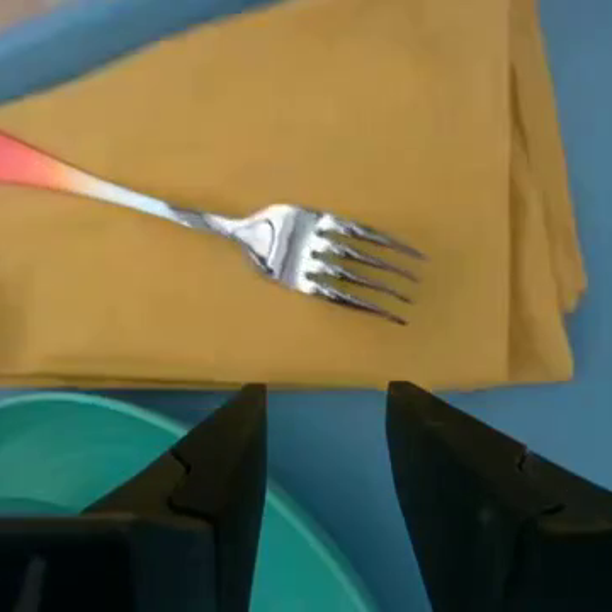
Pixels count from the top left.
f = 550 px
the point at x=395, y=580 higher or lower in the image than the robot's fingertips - lower
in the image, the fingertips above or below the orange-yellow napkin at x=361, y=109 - below
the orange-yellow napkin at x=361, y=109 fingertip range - 88 mm
